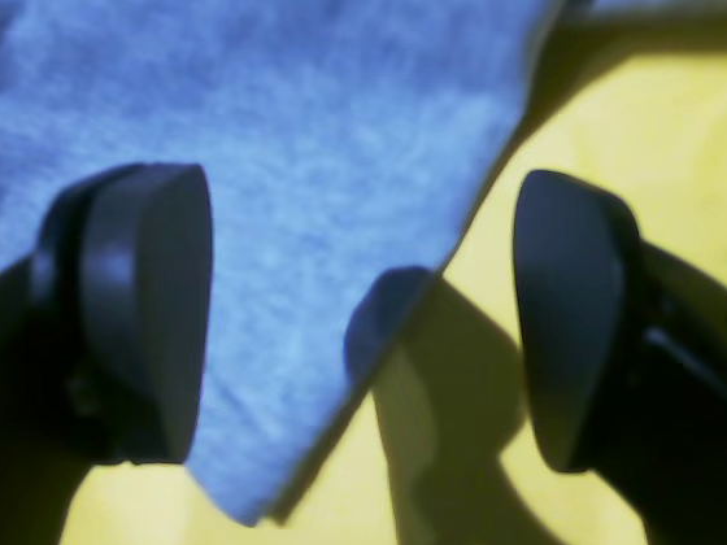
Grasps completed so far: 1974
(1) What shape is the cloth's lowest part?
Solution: A pointed corner
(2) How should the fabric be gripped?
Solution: Pinch its edge gently
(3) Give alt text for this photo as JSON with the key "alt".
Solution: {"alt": "Dark gripper fingers over a blue cloth on a yellow surface"}
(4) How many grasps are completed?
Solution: 1974 grasps
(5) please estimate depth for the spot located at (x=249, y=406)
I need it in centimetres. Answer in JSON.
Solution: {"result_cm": 17.7}
